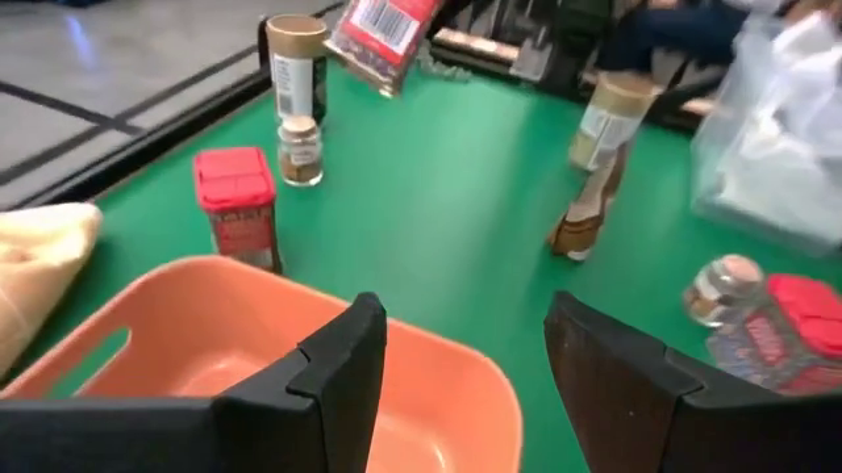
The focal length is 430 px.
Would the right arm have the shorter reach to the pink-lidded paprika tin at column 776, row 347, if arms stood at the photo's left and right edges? yes
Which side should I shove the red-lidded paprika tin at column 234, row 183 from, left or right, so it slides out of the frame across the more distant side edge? left
